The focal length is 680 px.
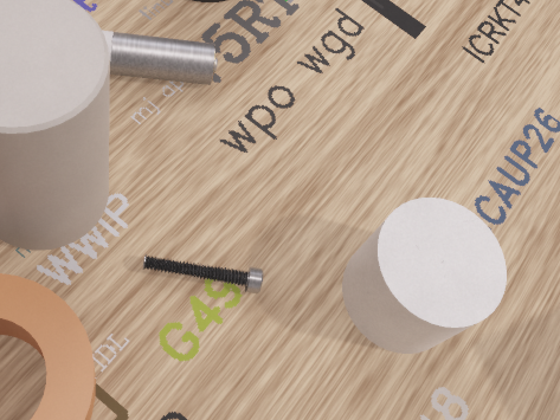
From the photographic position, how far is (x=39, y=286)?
17.8cm

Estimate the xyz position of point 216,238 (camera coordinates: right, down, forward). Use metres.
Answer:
(-0.020, 0.009, 0.215)

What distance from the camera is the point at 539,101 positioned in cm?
26.8

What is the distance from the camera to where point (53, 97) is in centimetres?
14.3

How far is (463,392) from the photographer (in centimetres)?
21.2

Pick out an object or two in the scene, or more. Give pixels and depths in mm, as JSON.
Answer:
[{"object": "bolt", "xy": [210, 272], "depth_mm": 204}, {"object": "cylinder", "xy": [424, 276], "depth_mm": 189}]

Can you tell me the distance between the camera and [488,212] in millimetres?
241

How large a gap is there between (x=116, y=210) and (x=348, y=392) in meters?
0.089

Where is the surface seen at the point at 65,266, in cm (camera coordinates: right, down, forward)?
(-6.3, 1.7, 20.0)

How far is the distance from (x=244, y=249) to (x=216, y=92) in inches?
2.31

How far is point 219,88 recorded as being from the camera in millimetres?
238

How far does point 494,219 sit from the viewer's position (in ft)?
0.790

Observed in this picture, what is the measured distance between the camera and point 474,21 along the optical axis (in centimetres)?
27.8

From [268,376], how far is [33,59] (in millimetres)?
111
